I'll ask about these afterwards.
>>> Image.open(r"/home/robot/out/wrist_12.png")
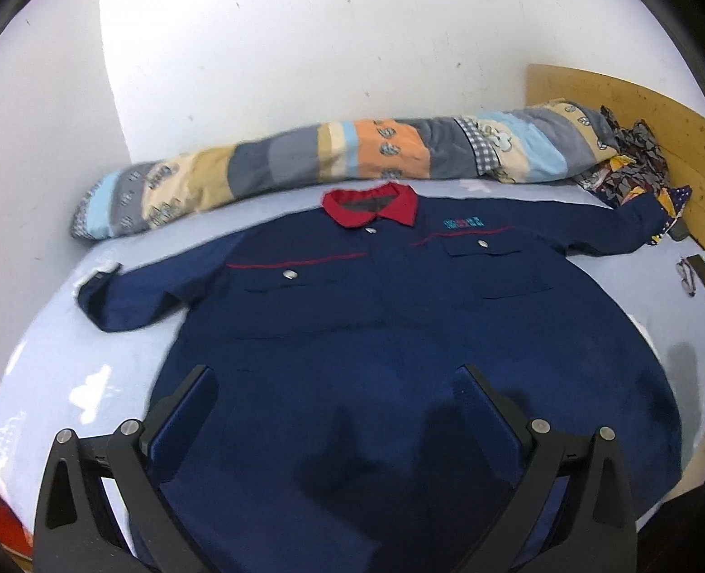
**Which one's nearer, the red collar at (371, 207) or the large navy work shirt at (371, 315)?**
large navy work shirt

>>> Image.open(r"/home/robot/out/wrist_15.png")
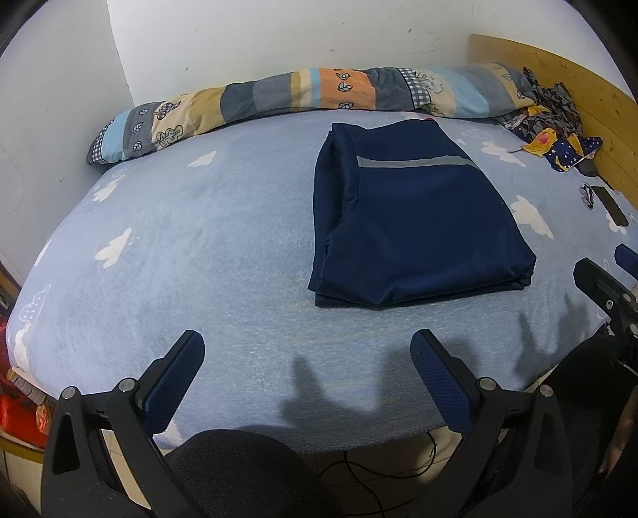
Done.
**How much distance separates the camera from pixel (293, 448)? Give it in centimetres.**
15

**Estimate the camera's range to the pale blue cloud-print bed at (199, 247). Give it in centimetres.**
30

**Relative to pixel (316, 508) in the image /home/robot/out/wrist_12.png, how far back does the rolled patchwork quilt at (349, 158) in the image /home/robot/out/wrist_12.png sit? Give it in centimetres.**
44

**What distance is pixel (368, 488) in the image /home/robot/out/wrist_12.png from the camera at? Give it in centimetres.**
15

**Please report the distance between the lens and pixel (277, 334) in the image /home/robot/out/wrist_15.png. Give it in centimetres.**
21

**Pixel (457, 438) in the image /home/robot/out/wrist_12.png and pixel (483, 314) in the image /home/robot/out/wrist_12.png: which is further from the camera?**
pixel (483, 314) in the image /home/robot/out/wrist_12.png

